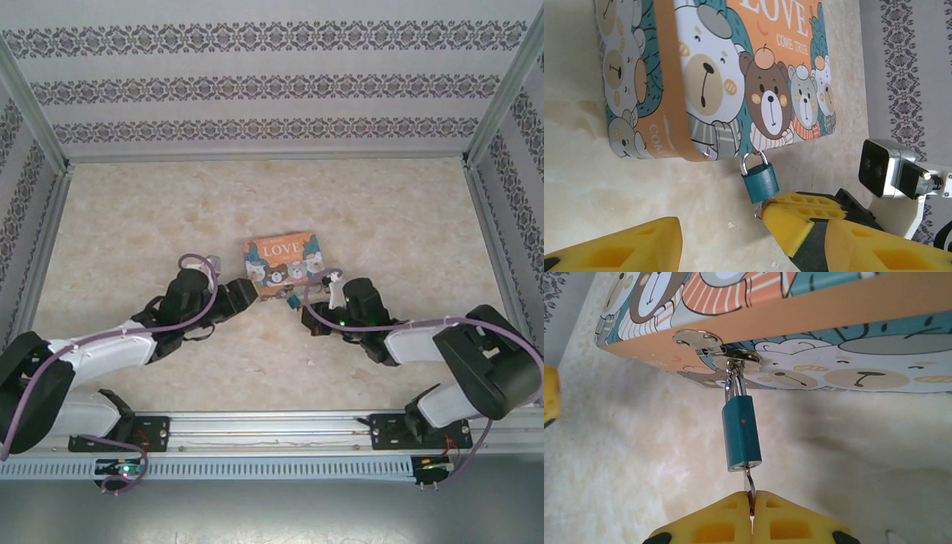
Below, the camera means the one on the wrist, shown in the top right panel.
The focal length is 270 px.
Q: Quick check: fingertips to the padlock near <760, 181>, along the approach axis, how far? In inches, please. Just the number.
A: 3.8
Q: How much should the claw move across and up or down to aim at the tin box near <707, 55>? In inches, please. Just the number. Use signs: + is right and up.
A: (-0.8, +2.0)
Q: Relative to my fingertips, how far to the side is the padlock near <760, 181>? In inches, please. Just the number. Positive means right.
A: +0.2
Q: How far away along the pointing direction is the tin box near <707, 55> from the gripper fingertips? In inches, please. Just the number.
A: 2.2
